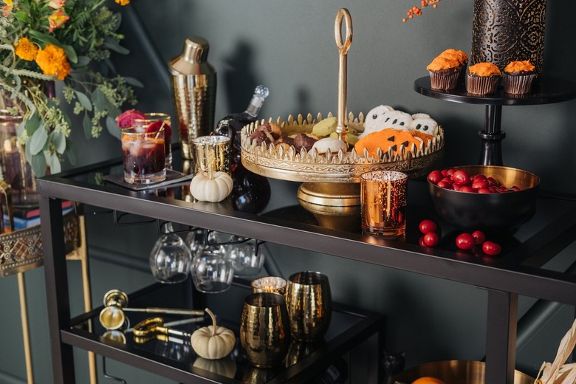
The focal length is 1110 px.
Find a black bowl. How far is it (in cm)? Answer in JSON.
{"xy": [488, 204], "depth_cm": 157.9}
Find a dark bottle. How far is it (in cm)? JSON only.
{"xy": [240, 122], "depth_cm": 200.4}
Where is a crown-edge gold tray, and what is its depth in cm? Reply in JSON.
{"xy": [329, 162], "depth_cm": 173.0}
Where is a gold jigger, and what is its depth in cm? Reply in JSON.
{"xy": [120, 306], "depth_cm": 208.5}
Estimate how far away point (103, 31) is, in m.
2.214
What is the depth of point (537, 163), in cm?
186.2
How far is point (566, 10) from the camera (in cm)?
178.1
